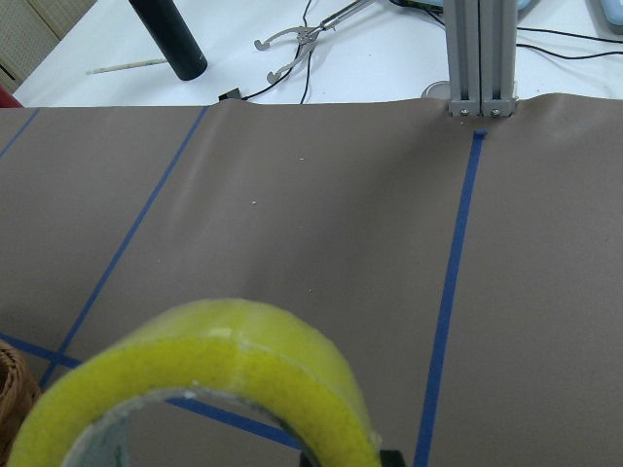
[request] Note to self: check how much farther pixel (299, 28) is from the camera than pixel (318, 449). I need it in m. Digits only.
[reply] 0.789
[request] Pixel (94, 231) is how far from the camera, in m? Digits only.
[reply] 0.601
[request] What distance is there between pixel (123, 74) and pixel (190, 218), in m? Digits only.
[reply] 0.663
